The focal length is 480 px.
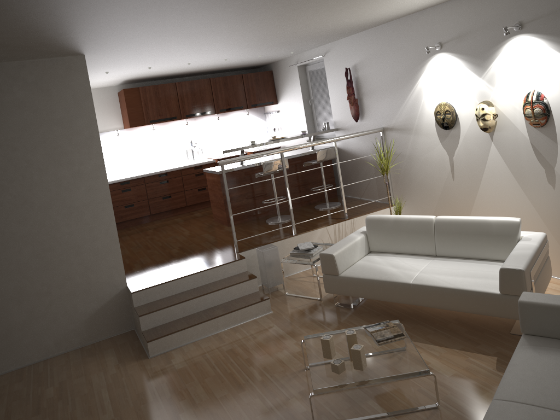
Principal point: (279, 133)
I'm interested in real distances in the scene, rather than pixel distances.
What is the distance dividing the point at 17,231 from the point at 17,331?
3.00 ft

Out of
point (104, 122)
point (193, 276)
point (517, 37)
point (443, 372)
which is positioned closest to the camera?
point (443, 372)

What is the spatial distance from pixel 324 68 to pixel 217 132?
2601 millimetres

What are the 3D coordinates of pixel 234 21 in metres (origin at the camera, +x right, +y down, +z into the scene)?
(-0.40, -0.99, 4.25)

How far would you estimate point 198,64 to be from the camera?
7170 millimetres

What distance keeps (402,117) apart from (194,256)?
9.90 ft

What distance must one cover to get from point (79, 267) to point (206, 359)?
1.59 m

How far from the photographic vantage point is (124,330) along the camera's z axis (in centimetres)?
483

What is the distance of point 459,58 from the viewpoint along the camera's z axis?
16.5 ft

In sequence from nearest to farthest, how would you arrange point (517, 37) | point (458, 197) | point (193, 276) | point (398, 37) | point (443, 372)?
1. point (443, 372)
2. point (517, 37)
3. point (193, 276)
4. point (458, 197)
5. point (398, 37)

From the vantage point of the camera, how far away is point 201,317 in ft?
14.8

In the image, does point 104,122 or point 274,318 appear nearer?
point 274,318

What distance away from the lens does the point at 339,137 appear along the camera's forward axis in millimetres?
6028

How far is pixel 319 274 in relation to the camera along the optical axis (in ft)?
18.2

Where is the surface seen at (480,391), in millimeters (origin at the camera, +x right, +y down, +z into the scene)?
(1278, 1644, 3045)

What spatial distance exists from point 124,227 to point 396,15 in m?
5.29

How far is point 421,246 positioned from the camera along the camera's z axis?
4.50 m

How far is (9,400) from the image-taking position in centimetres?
388

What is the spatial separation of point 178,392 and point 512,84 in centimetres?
393

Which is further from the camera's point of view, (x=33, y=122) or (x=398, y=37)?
(x=398, y=37)

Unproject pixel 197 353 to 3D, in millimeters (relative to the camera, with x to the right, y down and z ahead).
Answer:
(-714, 1905, 4154)

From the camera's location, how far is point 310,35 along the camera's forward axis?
5990 mm
